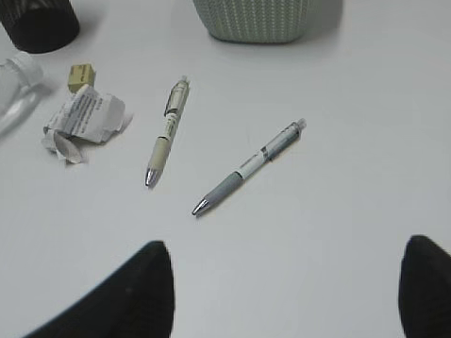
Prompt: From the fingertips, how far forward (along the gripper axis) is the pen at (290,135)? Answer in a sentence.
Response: The axial distance from the jaws to the pen at (290,135) is 0.314 m.

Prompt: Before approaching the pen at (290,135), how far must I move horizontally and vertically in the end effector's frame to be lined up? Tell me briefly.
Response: The gripper should go 0.007 m right and 0.072 m down.

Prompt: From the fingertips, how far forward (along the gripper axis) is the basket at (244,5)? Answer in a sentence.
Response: The axial distance from the jaws to the basket at (244,5) is 0.415 m.

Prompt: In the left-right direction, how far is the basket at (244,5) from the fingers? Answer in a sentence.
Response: Laterally, the basket at (244,5) lies away from the gripper tips by 0.038 m left.

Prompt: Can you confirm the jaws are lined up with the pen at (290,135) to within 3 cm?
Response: No

